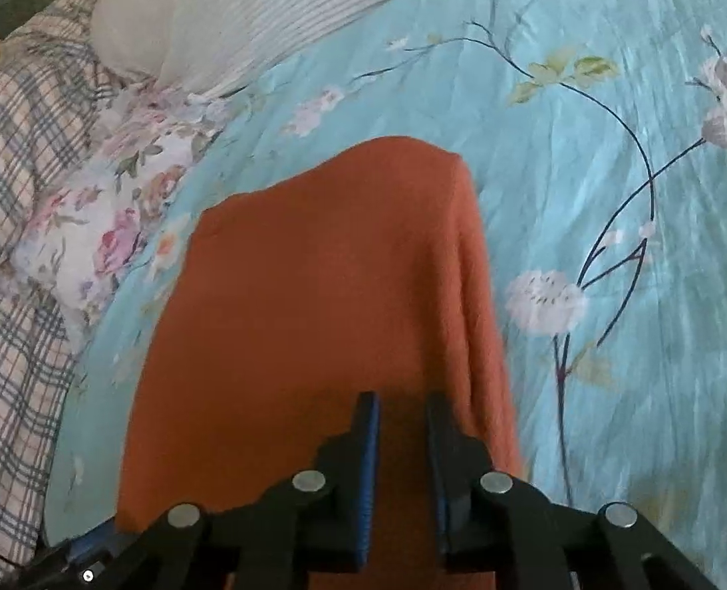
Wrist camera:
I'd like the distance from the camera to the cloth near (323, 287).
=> 18.1 centimeters
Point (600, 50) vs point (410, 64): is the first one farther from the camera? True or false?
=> false
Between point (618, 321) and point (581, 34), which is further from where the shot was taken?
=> point (581, 34)
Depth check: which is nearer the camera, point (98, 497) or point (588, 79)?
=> point (588, 79)
